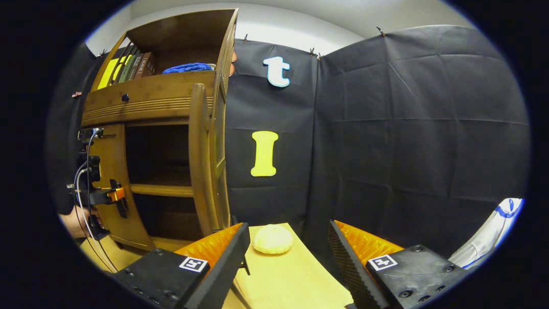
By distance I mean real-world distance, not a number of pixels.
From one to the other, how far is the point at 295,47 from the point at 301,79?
370 mm

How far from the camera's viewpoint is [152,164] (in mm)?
689

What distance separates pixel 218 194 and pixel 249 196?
591mm

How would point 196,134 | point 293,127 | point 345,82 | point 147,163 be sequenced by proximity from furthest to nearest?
point 293,127 > point 345,82 > point 147,163 > point 196,134

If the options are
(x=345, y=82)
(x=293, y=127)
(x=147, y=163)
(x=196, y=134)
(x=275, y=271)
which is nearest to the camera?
(x=196, y=134)

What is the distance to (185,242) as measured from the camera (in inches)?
21.17

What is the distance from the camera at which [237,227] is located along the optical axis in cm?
13.7

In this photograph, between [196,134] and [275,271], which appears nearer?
[196,134]

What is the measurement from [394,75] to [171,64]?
1162mm

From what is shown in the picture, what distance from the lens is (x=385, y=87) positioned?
0.612 m

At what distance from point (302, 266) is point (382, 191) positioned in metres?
0.524

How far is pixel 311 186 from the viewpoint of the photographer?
44.84 inches

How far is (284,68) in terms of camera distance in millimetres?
1011

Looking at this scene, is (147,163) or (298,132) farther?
(298,132)

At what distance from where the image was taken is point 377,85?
0.655m

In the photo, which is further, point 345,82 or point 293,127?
point 293,127

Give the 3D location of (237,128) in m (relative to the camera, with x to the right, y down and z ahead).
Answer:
(-0.223, -0.171, 0.949)

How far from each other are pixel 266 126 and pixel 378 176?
71.5 centimetres

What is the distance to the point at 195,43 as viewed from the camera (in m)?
0.607

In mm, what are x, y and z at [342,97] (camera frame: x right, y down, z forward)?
(414, -400, 886)

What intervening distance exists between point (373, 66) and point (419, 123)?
1.452 feet

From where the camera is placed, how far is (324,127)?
1039 millimetres

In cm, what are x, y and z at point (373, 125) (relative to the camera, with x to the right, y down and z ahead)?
(49.2, -16.1, 70.0)
